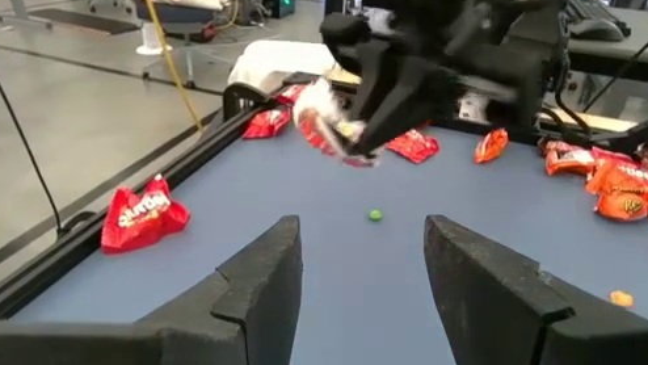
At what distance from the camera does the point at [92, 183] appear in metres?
1.99 m.
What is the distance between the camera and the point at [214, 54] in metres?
3.46 m.
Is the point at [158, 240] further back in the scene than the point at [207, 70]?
Nope.
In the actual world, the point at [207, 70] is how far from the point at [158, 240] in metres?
3.19 m.
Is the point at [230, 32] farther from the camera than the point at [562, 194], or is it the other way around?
The point at [230, 32].
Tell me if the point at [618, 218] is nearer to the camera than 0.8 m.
Yep.
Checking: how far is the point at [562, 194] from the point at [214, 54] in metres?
3.36 m.
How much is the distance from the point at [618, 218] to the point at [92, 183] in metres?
2.08 m.
